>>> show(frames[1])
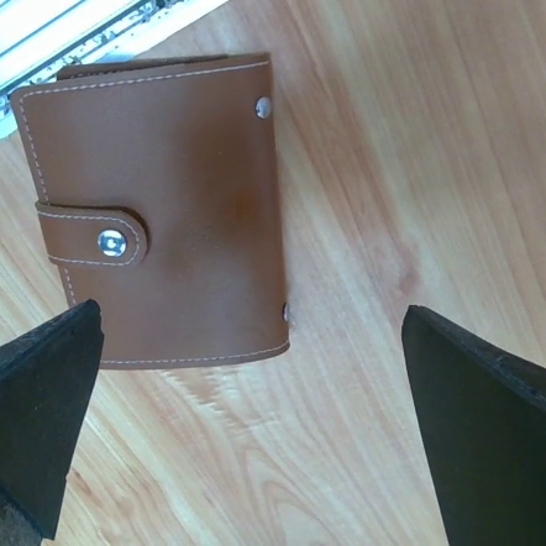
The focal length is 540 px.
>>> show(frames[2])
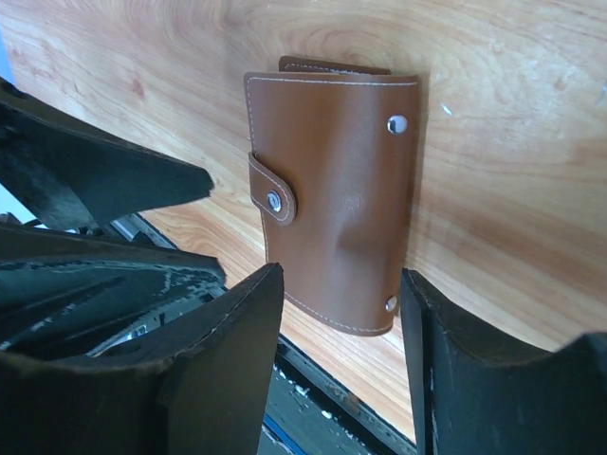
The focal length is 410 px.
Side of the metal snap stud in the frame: right.
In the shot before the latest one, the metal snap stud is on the left.
